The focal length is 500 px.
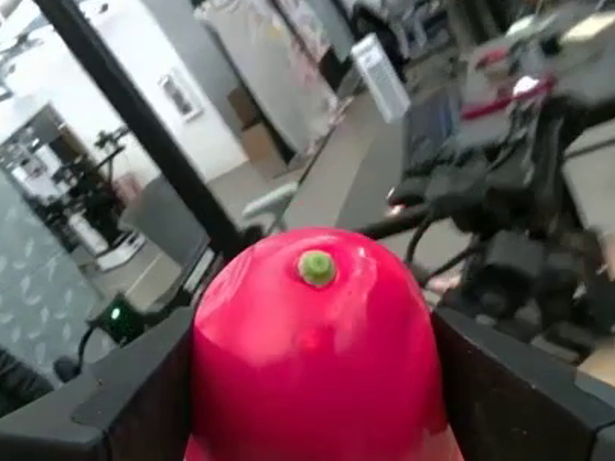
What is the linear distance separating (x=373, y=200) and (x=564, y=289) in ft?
2.13

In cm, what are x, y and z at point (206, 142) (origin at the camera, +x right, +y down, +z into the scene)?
(-107.2, -92.5, 513.6)

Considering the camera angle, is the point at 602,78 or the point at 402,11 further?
the point at 402,11

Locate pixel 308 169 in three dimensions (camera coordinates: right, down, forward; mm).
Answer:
(-3, -523, 4282)

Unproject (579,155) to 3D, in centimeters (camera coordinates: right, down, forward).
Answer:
(130.4, -35.8, 245.9)

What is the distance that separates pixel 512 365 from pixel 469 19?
360.6 cm

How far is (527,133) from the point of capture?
0.64m

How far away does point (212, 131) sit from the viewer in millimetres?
5094

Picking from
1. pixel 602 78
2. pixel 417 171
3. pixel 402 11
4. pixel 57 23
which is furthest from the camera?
pixel 402 11

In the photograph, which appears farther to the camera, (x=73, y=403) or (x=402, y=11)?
(x=402, y=11)

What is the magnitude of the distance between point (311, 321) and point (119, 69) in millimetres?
607

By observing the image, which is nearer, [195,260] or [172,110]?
[195,260]

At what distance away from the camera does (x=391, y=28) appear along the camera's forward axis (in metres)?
4.16

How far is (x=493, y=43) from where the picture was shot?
1.22 m

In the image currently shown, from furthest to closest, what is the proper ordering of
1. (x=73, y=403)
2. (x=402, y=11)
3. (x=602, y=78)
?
1. (x=402, y=11)
2. (x=602, y=78)
3. (x=73, y=403)

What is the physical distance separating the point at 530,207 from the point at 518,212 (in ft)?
0.05

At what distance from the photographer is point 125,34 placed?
4638 millimetres

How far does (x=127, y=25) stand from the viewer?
15.120 feet

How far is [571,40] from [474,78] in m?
0.20

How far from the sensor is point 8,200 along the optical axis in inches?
83.00

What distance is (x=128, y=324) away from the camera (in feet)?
2.64

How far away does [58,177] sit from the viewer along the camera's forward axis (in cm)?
459.4

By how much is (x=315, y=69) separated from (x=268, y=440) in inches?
192.45
